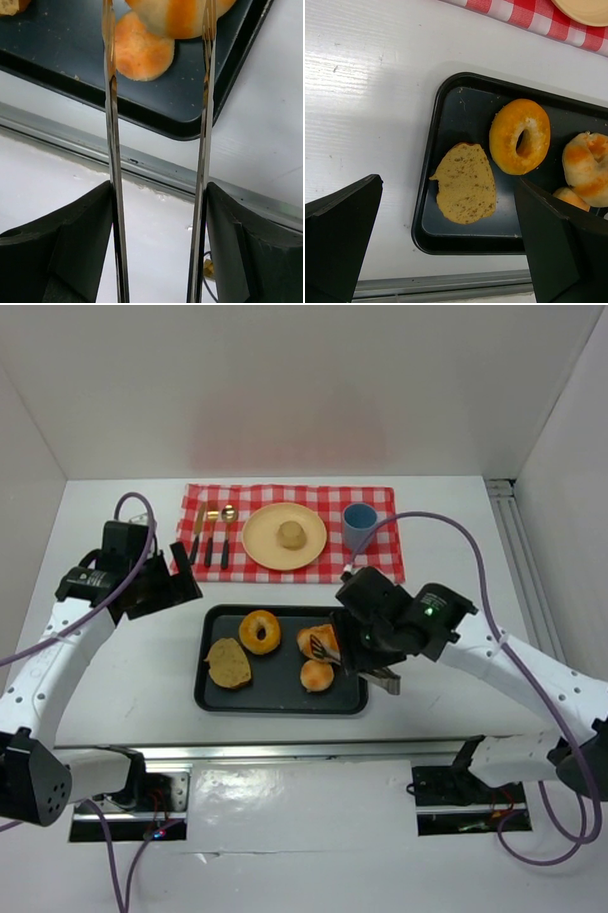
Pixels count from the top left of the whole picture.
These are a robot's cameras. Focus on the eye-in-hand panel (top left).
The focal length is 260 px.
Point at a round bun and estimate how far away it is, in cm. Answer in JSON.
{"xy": [140, 53], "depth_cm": 25.0}
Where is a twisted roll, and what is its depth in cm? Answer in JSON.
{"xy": [176, 10], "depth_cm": 20.1}
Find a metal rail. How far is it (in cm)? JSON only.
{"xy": [150, 169], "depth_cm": 34.7}
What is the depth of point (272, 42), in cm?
26.1
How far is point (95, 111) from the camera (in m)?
0.32
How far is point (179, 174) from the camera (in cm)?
34.3
